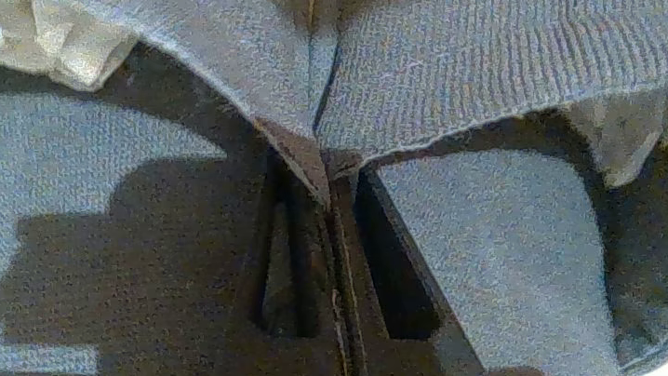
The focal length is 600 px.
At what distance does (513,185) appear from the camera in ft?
0.523

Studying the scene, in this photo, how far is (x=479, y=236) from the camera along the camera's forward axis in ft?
0.488

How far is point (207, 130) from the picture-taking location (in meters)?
0.146

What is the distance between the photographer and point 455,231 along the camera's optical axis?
0.481 feet

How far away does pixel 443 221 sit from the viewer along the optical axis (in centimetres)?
14.6

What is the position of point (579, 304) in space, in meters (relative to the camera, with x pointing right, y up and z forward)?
(0.059, -0.028, 0.154)

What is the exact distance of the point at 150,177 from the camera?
0.451ft

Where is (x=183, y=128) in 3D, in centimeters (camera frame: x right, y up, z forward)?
(-3.7, 1.4, 14.5)

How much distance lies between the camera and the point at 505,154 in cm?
16.1

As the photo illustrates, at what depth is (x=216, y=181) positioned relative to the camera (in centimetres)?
13.9

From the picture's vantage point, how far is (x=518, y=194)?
0.522ft
